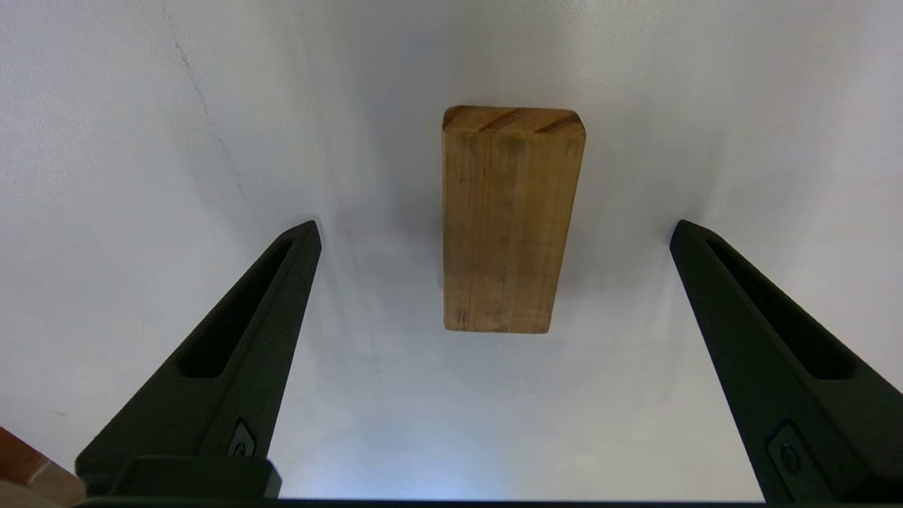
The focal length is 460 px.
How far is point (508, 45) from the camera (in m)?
0.114
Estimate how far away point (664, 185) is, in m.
0.138
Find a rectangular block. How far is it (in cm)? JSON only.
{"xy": [512, 147], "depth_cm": 10.4}
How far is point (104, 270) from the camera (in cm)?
16.3
